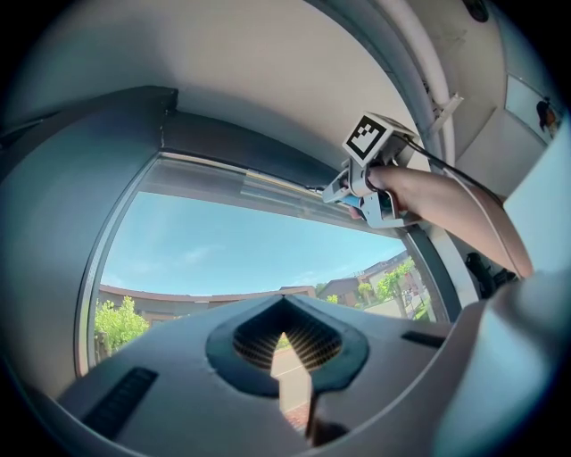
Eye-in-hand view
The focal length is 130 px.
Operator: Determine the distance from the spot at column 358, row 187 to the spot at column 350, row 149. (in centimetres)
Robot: about 6.0 cm
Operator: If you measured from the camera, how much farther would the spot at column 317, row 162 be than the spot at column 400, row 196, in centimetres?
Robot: about 21.4 cm
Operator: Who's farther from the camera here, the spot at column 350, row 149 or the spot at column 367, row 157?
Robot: the spot at column 350, row 149
